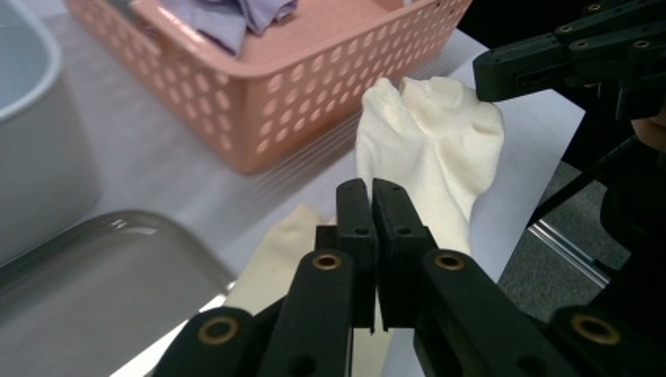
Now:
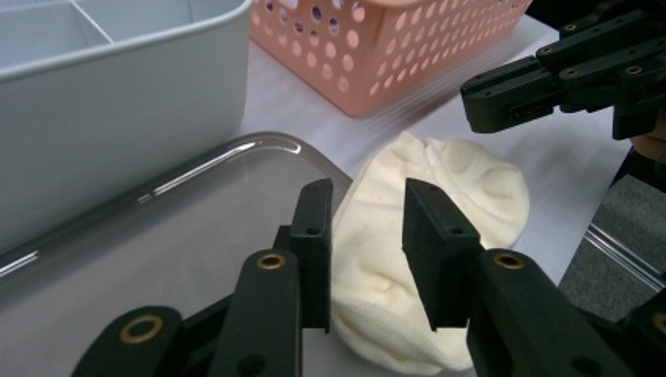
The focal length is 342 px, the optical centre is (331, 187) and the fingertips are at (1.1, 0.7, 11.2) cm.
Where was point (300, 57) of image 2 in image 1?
[180, 105]
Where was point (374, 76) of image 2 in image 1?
[257, 136]
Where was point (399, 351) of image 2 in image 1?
out of view
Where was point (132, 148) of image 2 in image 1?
out of view
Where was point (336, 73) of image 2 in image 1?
[217, 129]
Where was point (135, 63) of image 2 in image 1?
out of view
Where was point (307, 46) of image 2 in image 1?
[182, 95]
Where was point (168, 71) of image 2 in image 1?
out of view
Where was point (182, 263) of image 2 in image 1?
out of view
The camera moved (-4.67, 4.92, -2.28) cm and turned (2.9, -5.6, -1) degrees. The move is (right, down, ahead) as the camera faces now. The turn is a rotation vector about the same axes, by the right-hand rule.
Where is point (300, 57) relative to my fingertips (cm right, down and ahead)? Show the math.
Same point in image 1: (180, 105)
Lens distortion: small
With the camera's turn undone = (180, 105) rotated by (-2.9, 5.6, 1) degrees = (221, 124)
Parallax in x = 221 - 300 = -79 px
Pixels from centre = 221 - 331 = -110 px
Depth = (focal length * move right - pixels from centre * move ahead) / parallax = (342 * (-4.67) - (-110) * (-2.28)) / (-79) = (-1597.14 - 250.8) / (-79) = -1847.94 / (-79) = 23.4 cm
Right of the camera = (x - centre x) * depth / focal length = (300 - 331) * 23.4 / 342 = -2.1 cm
Down from the camera = (y - centre y) * depth / focal length = (57 - 187) * 23.4 / 342 = -8.9 cm
Offset = (right, down, depth) - fingertips = (-2.1, -8.9, 23.4) - (1.1, 0.7, 11.2) = (-3.2, -9.6, 12.2) cm
Between the fingers? no
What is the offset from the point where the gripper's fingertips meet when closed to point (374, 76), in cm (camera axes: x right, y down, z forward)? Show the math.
Same point in image 1: (257, 136)
Lens distortion: small
With the camera's turn undone = (257, 136) rotated by (-2.9, 5.6, 1) degrees = (292, 153)
Parallax in x = 292 - 374 = -82 px
Pixels from centre = 292 - 331 = -39 px
Depth = (focal length * move right - pixels from centre * move ahead) / parallax = (342 * (-4.67) - (-39) * (-2.28)) / (-82) = (-1597.14 - 88.92) / (-82) = -1686.06 / (-82) = 20.6 cm
Right of the camera = (x - centre x) * depth / focal length = (374 - 331) * 20.6 / 342 = 2.6 cm
Down from the camera = (y - centre y) * depth / focal length = (76 - 187) * 20.6 / 342 = -6.7 cm
Offset = (right, down, depth) - fingertips = (2.6, -6.7, 20.6) - (1.1, 0.7, 11.2) = (1.5, -7.4, 9.4) cm
Between the fingers? no
